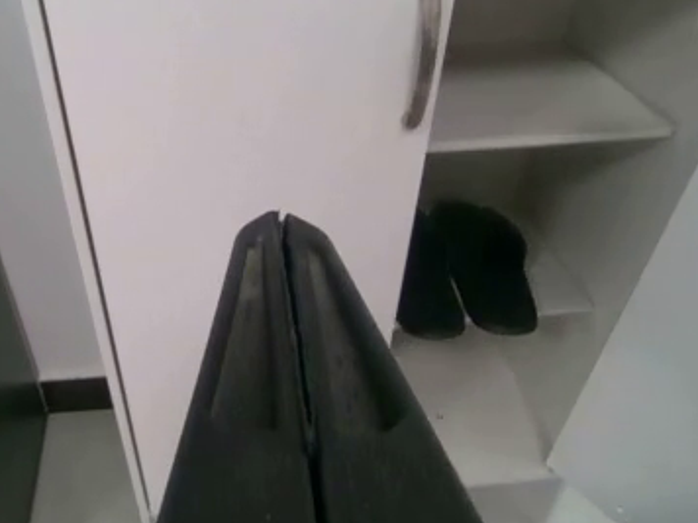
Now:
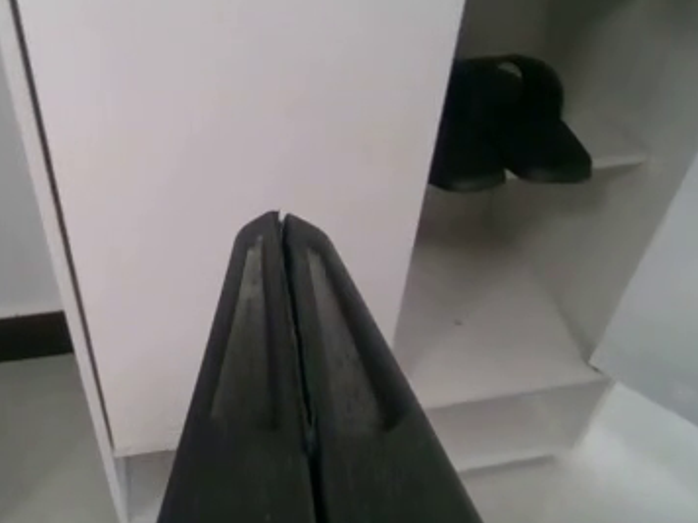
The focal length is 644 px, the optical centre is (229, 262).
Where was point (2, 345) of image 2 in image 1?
[65, 399]
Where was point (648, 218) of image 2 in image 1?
[591, 358]
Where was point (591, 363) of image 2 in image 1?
[547, 464]
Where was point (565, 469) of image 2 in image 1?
out of view
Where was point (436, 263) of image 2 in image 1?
[429, 359]
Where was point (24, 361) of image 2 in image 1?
[82, 412]
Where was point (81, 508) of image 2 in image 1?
out of view
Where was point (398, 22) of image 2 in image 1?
[362, 250]
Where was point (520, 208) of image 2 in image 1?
hidden
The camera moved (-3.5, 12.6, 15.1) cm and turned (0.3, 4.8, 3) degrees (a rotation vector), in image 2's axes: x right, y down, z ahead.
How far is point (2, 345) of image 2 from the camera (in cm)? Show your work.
Same point in image 1: (65, 399)
Lens distortion: small
Corrected for the turn = (65, 399) rotated by (-0.3, -4.8, -3) degrees = (14, 416)
Parallax in y = 416 - 345 = 71 px
Pixels from centre = 416 - 262 = 154 px
Depth = (focal length · move down - pixels from centre · move ahead) / parallax = (644 · 12.6 - 154 · 15.1) / 71 = (8114.4 - 2325.4) / 71 = 5789 / 71 = 81.5 cm
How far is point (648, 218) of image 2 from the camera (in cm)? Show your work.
Same point in image 1: (591, 358)
Lens distortion: small
Corrected for the turn = (591, 358) rotated by (-0.3, -4.8, -3) degrees = (528, 340)
Parallax in y = 340 - 218 = 122 px
Pixels from centre = 340 - 262 = 78 px
Depth = (focal length · move down - pixels from centre · move ahead) / parallax = (644 · 12.6 - 78 · 15.1) / 122 = (8114.4 - 1177.8) / 122 = 6936.6 / 122 = 56.9 cm
